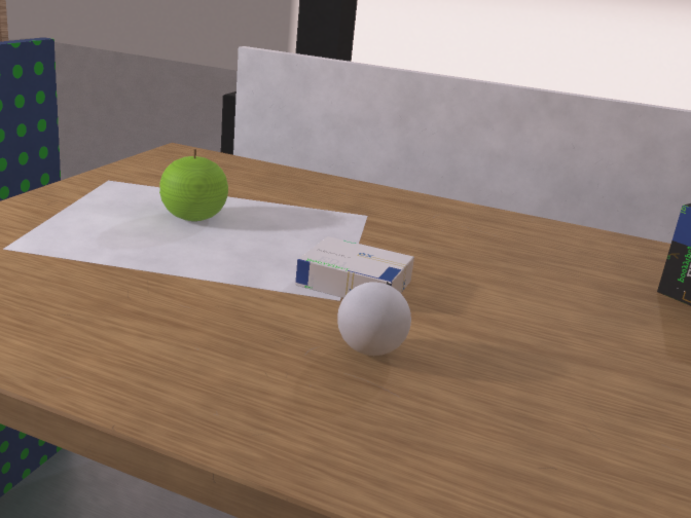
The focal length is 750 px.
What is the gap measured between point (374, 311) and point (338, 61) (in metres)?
0.752

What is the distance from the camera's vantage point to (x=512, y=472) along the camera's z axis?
1.542ft

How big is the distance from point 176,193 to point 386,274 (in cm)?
25.5

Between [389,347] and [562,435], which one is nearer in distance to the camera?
[562,435]

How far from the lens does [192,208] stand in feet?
2.566

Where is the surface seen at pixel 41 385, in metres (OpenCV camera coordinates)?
(-0.207, 0.087, 0.497)

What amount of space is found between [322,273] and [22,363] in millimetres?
267

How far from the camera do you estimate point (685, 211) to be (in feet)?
2.386

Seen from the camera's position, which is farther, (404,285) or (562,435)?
(404,285)

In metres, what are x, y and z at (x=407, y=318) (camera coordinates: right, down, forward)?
(0.047, 0.045, 0.567)

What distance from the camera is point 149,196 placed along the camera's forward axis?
0.875 m

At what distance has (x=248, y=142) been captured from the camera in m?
1.315

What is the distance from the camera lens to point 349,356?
0.580m

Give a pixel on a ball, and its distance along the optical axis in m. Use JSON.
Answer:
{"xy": [374, 319], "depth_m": 0.552}

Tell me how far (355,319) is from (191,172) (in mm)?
309

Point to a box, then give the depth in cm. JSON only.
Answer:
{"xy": [351, 267], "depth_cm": 67.2}

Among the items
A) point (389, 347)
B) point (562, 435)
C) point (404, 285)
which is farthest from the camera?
point (404, 285)

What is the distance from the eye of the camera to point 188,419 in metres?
0.481

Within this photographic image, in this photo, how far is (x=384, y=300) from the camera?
55.7cm
